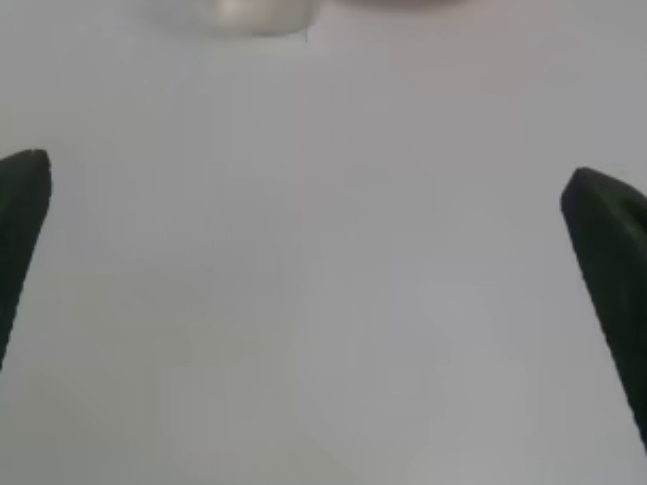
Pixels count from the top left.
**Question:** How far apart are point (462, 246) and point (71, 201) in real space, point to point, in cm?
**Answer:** About 18.2 centimetres

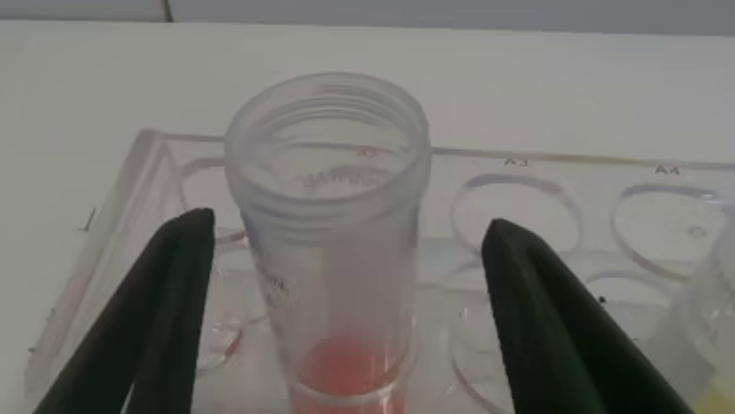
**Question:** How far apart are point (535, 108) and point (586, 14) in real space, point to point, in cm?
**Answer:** About 7.1 centimetres

